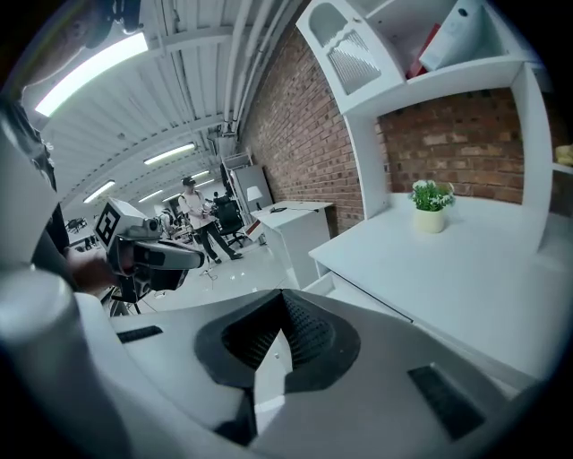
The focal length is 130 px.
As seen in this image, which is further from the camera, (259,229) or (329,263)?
(259,229)

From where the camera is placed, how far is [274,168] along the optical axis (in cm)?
206.8

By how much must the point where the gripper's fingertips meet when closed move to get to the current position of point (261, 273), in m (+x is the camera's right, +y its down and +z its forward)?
(-0.285, 0.602, 1.659)

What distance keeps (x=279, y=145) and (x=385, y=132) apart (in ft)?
4.418

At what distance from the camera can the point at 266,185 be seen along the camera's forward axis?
2.473 metres

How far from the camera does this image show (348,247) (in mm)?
463

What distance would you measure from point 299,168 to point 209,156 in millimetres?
3711

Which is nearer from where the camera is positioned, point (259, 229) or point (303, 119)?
point (303, 119)

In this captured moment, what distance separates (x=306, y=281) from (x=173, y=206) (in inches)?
187.80

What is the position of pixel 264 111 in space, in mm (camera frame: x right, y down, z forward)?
(-266, -1612, 1572)

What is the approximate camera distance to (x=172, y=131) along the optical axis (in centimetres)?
193.7

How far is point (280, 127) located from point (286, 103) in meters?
0.313

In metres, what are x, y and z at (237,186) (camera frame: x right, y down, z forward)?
(-0.847, -0.735, 2.387)

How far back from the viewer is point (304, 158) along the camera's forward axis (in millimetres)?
1319

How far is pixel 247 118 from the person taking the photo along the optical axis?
2180 mm

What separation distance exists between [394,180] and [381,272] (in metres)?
0.644

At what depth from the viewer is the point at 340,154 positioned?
0.922 metres

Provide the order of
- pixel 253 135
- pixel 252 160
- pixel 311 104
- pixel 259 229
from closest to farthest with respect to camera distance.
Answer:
pixel 311 104
pixel 259 229
pixel 253 135
pixel 252 160

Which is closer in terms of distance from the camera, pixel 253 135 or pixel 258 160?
pixel 253 135

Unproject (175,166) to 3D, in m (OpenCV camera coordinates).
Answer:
(-3.320, -1.834, 3.338)

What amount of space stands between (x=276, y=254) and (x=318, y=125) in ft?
5.380

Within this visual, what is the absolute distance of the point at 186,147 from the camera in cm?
234.8

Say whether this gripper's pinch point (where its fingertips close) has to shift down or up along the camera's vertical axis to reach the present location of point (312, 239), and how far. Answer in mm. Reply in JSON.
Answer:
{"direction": "down", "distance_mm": 74}

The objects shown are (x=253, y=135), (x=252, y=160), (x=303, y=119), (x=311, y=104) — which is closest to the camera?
(x=311, y=104)

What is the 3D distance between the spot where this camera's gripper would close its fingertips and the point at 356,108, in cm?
69.0

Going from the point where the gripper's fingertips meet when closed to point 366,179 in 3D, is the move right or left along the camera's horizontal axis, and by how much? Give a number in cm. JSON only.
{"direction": "right", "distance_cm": 40.4}

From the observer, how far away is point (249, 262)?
7.125 feet
